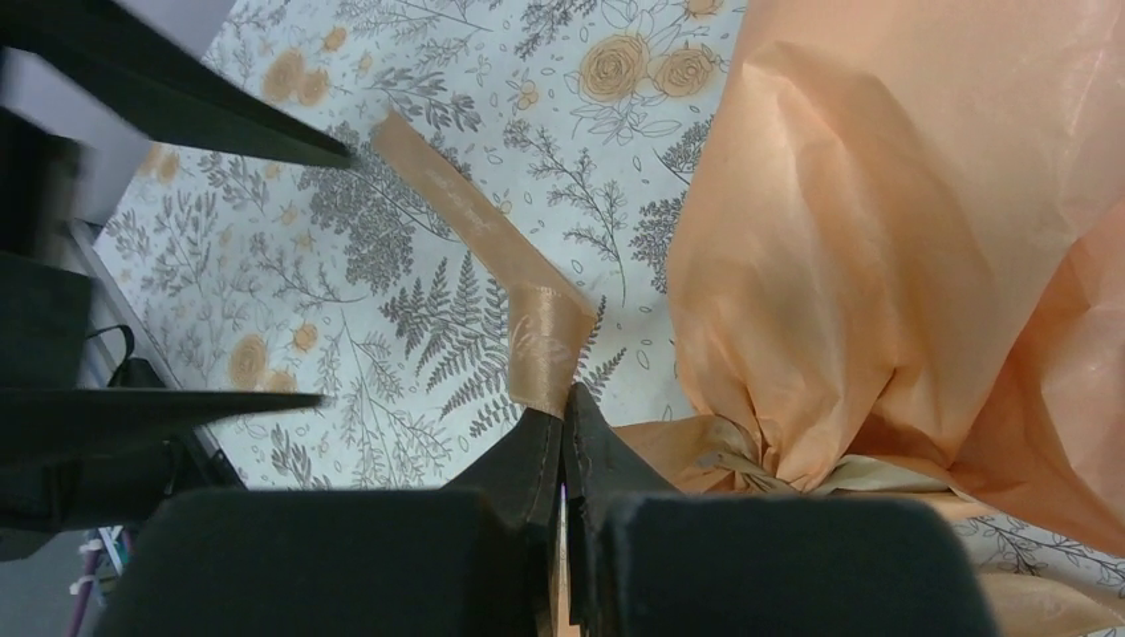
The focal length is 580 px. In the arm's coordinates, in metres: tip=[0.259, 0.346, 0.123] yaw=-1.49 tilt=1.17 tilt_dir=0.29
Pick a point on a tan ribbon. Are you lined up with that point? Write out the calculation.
Tan ribbon: pixel (1040, 607)
Where the gripper would land if lowered straight down: (564, 395)
Gap right in the picture ≈ 0.115 m
Gap up in the picture ≈ -0.063 m
Picture right, in the arm's axes = (cos(yaw), sin(yaw)) = (cos(-1.49), sin(-1.49)) = (0.081, -0.997)
Picture up, in the arm's axes = (-sin(yaw), cos(yaw)) = (0.997, 0.081)
Move = gap right * picture right + gap up * picture up = 0.115 * (0.081, -0.997) + (-0.063) * (0.997, 0.081) = (-0.053, -0.120) m
Goal = tip + move = (0.259, 0.346) + (-0.053, -0.120) = (0.206, 0.226) m
Length of the move = sqrt((-0.053)^2 + (-0.120)^2) = 0.131 m
Lined up (within 0.02 m)? 0.131 >= 0.02, so no
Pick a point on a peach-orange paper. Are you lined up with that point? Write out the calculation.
Peach-orange paper: pixel (896, 258)
Where the gripper would land if lowered straight down: (564, 395)
Gap right in the picture ≈ 0.082 m
Gap up in the picture ≈ 0.037 m
Picture right, in the arm's axes = (cos(yaw), sin(yaw)) = (cos(-1.49), sin(-1.49)) = (0.081, -0.997)
Picture up, in the arm's axes = (-sin(yaw), cos(yaw)) = (0.997, 0.081)
Move = gap right * picture right + gap up * picture up = 0.082 * (0.081, -0.997) + 0.037 * (0.997, 0.081) = (0.044, -0.079) m
Goal = tip + move = (0.259, 0.346) + (0.044, -0.079) = (0.303, 0.267) m
Length of the move = sqrt(0.044^2 + (-0.079)^2) = 0.090 m
Lined up (within 0.02 m)? 0.090 >= 0.02, so no
